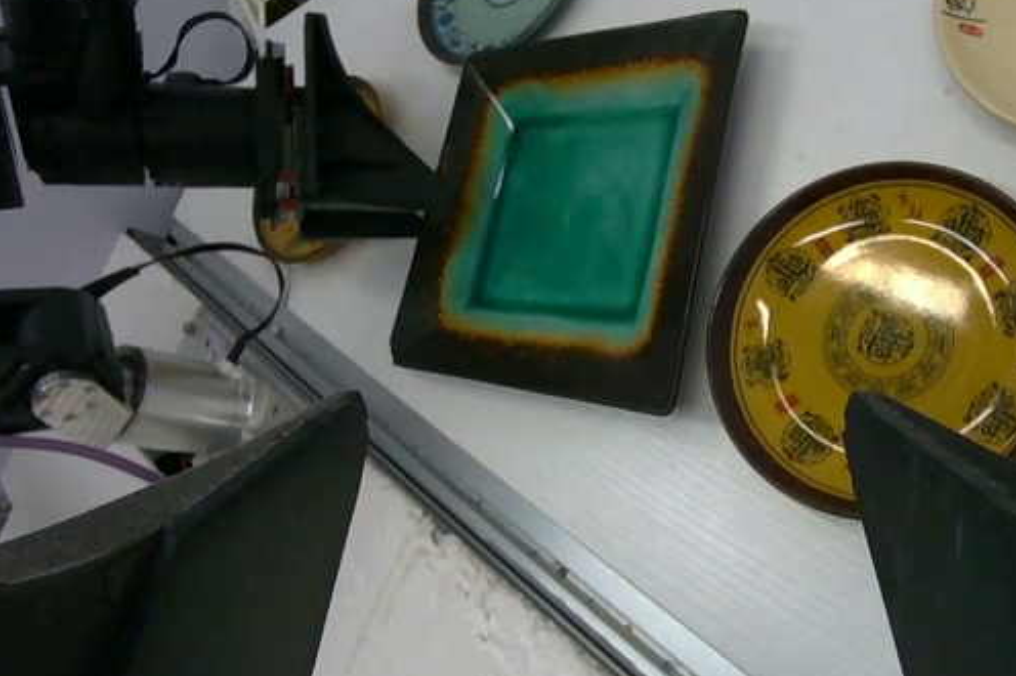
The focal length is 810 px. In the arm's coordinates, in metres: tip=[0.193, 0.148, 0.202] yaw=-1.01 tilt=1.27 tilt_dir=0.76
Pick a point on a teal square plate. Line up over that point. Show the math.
Teal square plate: at (572, 209)
Spot straight below the gripper: (914, 506)
Error right in the image ~ -0.159 m
Error up in the image ~ 0.171 m
Image right, in the arm's axes = (cos(yaw), sin(yaw)) = (cos(-1.01), sin(-1.01)) = (0.532, -0.847)
Image up, in the arm's axes = (-sin(yaw), cos(yaw)) = (0.847, 0.532)
Move = error right * image right + error up * image up = -0.159 * (0.532, -0.847) + 0.171 * (0.847, 0.532) = (0.060, 0.226) m
Target = tip + move = (0.193, 0.148) + (0.060, 0.226) = (0.253, 0.374) m
Distance to move = sqrt(0.060**2 + 0.226**2) = 0.234 m
Lined up before moving (within 0.02 m)? 0.234 >= 0.02, so no
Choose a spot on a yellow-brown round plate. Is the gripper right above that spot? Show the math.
Yellow-brown round plate: at (894, 326)
Spot straight below the gripper: (914, 506)
Error right in the image ~ 0.002 m
Error up in the image ~ 0.073 m
Image right, in the arm's axes = (cos(yaw), sin(yaw)) = (cos(-1.01), sin(-1.01)) = (0.532, -0.847)
Image up, in the arm's axes = (-sin(yaw), cos(yaw)) = (0.847, 0.532)
Move = error right * image right + error up * image up = 0.002 * (0.532, -0.847) + 0.073 * (0.847, 0.532) = (0.063, 0.037) m
Target = tip + move = (0.193, 0.148) + (0.063, 0.037) = (0.256, 0.185) m
Distance to move = sqrt(0.063**2 + 0.037**2) = 0.073 m
Lined up (within 0.02 m)? 0.073 >= 0.02, so no
